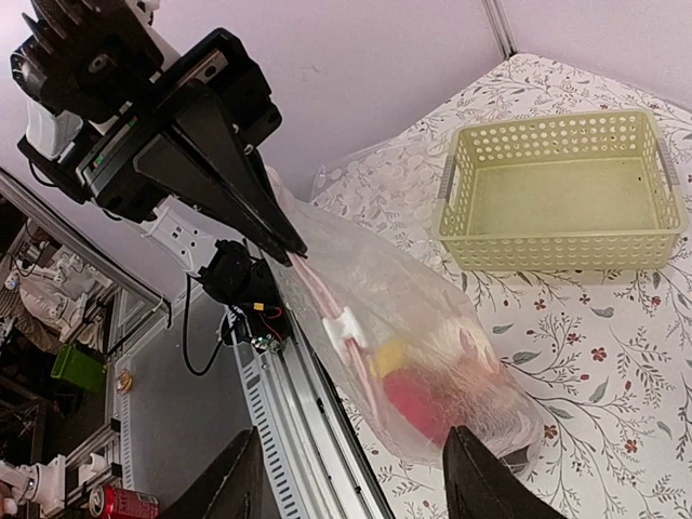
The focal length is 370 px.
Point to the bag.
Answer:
(411, 314)

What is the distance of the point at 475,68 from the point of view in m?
0.759

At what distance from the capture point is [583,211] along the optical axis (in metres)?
0.416

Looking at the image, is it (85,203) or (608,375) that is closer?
(608,375)

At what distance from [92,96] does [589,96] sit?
28.01 inches

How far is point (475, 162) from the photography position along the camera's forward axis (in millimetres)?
537

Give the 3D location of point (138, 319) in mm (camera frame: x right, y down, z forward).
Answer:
(-554, 165, 866)

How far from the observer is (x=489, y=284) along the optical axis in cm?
43.6

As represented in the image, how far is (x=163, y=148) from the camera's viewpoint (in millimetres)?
133

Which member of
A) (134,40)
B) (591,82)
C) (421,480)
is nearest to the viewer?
(134,40)

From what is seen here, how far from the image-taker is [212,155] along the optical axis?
13.8 cm

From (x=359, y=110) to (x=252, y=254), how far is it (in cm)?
36.2

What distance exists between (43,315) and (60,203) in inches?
30.44

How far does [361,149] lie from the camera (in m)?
0.772

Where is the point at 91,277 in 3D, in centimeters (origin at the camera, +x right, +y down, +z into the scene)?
(-87.0, 6.8, 104.7)

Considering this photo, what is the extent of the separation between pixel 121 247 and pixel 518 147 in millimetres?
766

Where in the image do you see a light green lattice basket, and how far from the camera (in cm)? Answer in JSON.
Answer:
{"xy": [562, 195], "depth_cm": 44.5}

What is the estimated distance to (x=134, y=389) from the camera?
69.8 centimetres

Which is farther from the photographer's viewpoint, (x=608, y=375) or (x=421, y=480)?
(x=421, y=480)
